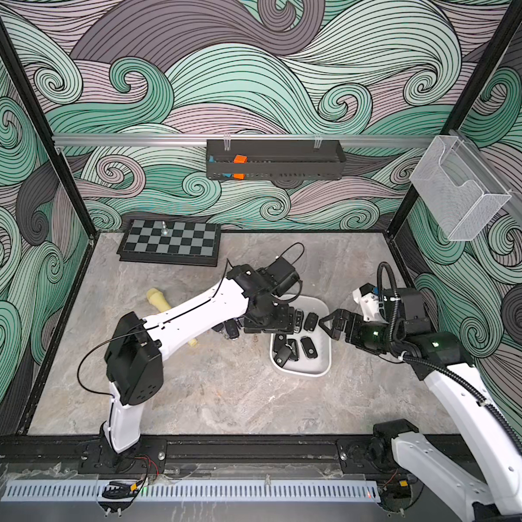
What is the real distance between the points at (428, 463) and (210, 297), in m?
0.481
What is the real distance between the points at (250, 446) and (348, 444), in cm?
23.6
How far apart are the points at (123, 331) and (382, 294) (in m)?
0.472
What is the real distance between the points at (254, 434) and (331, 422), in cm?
19.8
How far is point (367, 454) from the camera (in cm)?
74.7
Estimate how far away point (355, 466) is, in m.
0.735
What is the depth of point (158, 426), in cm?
79.9
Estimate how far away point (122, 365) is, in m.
0.499
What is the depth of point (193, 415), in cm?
81.5
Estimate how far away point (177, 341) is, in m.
0.491
